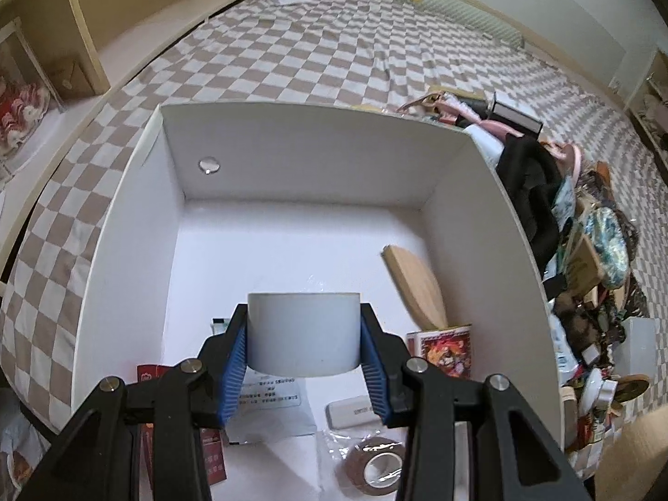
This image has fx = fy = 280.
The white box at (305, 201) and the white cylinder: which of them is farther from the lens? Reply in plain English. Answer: My answer is the white box.
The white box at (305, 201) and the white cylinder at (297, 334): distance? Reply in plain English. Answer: About 0.201 m, straight-line.
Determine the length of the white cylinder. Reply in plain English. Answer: 0.039 m.
